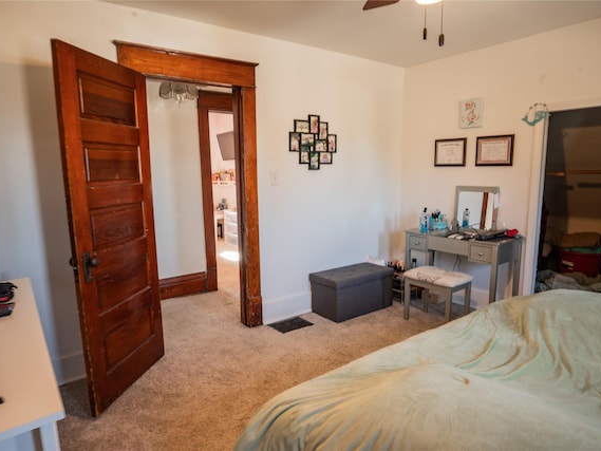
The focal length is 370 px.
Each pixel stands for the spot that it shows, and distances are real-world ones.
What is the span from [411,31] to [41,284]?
3.15 meters

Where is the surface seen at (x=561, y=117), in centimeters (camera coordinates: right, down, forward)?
(282, -116, 406)

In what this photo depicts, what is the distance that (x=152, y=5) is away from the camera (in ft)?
7.76

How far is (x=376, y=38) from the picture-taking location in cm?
305

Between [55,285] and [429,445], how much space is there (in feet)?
7.66

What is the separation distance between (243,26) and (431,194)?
8.00 ft

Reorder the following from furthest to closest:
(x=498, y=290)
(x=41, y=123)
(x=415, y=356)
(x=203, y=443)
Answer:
(x=498, y=290) → (x=41, y=123) → (x=203, y=443) → (x=415, y=356)

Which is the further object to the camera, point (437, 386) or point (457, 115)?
point (457, 115)

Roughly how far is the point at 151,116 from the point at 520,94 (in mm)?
3406

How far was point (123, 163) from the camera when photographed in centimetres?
221

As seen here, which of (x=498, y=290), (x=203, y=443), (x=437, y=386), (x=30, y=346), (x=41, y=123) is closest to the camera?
(x=437, y=386)

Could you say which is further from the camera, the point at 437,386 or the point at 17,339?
the point at 17,339

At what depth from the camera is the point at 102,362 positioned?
203 centimetres

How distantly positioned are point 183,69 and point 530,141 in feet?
9.34

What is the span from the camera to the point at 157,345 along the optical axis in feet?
8.59

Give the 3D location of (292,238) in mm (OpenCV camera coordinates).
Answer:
(-79, 116, 3384)

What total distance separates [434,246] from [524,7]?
6.30ft

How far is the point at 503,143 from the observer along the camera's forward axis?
10.9 feet

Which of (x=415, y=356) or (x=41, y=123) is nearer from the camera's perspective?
(x=415, y=356)

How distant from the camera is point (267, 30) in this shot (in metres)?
2.84

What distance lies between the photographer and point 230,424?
6.44 feet

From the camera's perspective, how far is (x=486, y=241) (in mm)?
3113

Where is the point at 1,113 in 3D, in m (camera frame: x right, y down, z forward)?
(-1.68, -0.63, 2.05)
